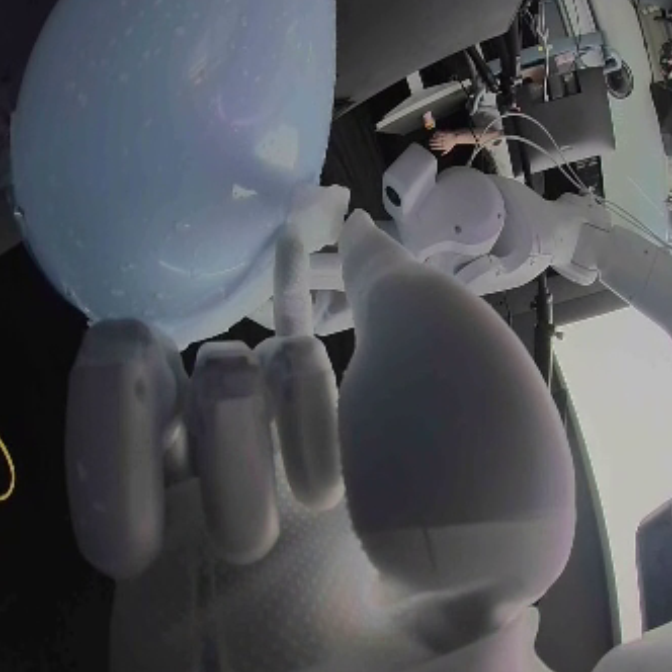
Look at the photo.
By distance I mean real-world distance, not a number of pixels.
Between pixel column 430, row 25 and pixel column 557, row 112, the distance is 43.9 in.
Looking through the camera, pixel column 430, row 25 is about 11.2 in away.
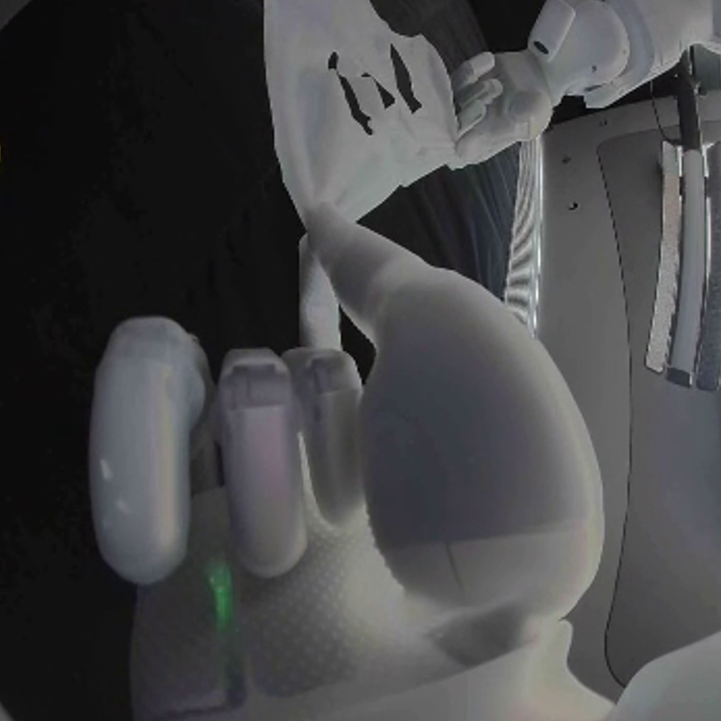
Between pixel column 570, row 271 and pixel column 551, row 348, the distance is 19.1 in.
Looking through the camera, pixel column 551, row 348 is about 53.2 in away.
